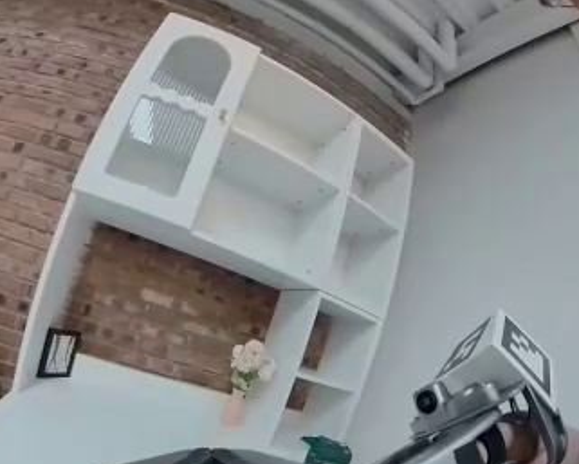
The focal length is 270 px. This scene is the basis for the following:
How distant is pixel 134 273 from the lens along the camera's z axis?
2.646ft

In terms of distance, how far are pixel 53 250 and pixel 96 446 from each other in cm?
44.6

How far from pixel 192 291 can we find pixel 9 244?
666 mm

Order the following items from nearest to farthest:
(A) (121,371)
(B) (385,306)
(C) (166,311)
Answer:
(A) (121,371) < (C) (166,311) < (B) (385,306)

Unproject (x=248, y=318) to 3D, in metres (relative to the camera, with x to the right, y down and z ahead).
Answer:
(-0.149, 0.323, 0.987)

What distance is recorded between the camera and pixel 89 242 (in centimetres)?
75.1

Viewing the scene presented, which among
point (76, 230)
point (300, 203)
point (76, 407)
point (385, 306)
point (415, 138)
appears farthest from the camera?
point (415, 138)

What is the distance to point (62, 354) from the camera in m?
0.54

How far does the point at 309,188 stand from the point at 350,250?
37.6cm

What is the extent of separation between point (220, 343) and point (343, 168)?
29.44 inches

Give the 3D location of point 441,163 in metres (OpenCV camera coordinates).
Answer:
(0.772, -0.372, 1.431)

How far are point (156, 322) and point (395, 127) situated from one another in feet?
5.55

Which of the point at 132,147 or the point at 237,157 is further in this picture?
the point at 237,157

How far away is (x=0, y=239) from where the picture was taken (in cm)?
59.7

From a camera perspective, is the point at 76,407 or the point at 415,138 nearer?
the point at 76,407

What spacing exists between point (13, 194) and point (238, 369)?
0.97 m

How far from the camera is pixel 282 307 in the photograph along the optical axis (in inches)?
36.62

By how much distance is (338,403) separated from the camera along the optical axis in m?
0.84

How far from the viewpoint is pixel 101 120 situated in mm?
869

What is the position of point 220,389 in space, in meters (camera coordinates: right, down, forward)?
(-0.236, 0.578, 0.871)

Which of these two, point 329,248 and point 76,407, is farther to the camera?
point 329,248

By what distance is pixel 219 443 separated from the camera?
22.42 inches

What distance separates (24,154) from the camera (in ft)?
2.29
